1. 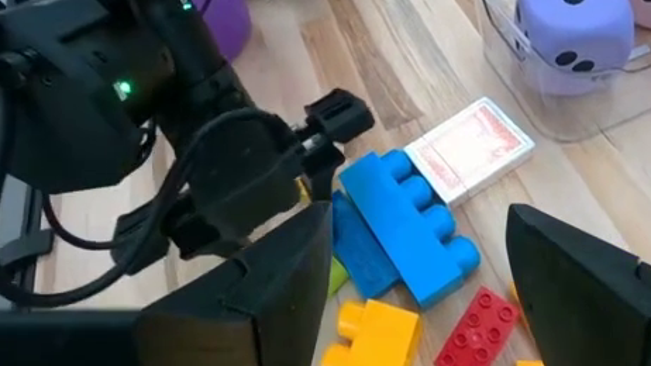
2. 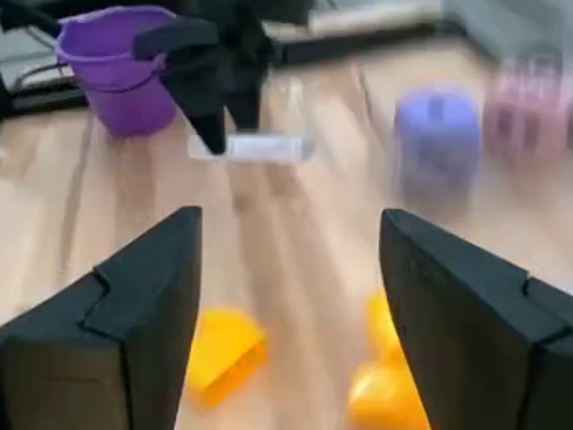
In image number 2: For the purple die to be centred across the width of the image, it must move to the left.
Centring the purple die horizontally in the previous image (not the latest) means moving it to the left.
